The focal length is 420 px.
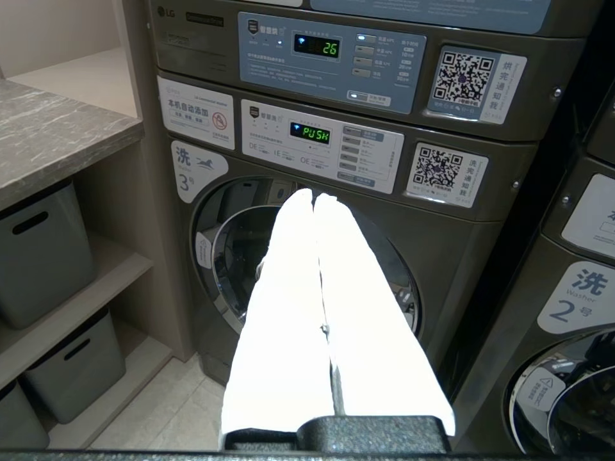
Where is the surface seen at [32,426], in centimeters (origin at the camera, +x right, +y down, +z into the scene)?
(-72.3, 51.7, 103.5)

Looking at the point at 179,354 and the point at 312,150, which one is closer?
the point at 312,150

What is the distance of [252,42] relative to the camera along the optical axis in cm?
63.9

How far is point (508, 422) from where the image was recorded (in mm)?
839

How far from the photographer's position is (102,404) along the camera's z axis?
1.242 meters

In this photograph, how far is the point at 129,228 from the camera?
1.130 metres

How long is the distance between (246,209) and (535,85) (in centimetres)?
54.2

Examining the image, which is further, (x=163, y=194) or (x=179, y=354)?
(x=179, y=354)

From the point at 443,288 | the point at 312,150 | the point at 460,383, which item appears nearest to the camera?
the point at 312,150

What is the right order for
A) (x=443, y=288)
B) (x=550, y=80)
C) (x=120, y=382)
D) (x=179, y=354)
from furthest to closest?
(x=179, y=354) > (x=120, y=382) > (x=443, y=288) > (x=550, y=80)

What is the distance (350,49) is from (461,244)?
35.0 centimetres

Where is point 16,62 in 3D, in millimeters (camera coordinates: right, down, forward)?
(-766, -443, 1039)

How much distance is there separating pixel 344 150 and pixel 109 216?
30.66 inches

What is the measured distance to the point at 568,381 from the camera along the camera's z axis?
734mm

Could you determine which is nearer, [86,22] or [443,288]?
[443,288]

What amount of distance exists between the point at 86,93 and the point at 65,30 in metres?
0.296

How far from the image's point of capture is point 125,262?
1148 mm

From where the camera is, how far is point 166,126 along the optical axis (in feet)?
2.721

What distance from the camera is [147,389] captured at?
1352 millimetres

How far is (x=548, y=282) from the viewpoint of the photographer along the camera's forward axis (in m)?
0.663

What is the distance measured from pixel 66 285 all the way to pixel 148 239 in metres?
0.233

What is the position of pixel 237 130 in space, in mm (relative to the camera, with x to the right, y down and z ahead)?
(-128, -180, 748)

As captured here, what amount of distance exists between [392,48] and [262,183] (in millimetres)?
338
